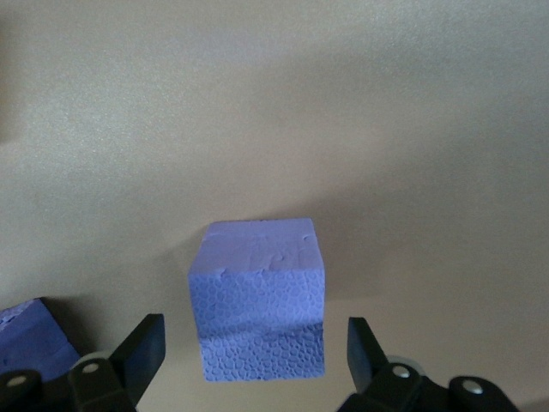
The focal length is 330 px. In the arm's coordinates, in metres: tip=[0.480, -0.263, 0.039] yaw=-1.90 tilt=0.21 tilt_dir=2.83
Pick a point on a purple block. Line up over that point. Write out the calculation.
Purple block: at (256, 299)
Spot straight below the gripper: (256, 335)
Offset right in the picture ~ 0.003 m
Offset up in the picture ~ 0.029 m
Picture right, in the arm's axes = (cos(yaw), sin(yaw)) = (cos(-1.90), sin(-1.90)) = (-0.323, -0.946)
Picture up, in the arm's axes = (-sin(yaw), cos(yaw)) = (0.946, -0.323)
Move = offset right * picture right + offset up * picture up = 0.003 * (-0.323, -0.946) + 0.029 * (0.946, -0.323) = (0.026, -0.012) m
New position = tip + move = (0.480, -0.263) + (0.026, -0.012) = (0.506, -0.275) m
Distance to move = sqrt(0.026**2 + (-0.012)**2) = 0.029 m
Lined up to begin with (within 0.02 m)? 0.029 >= 0.02, so no
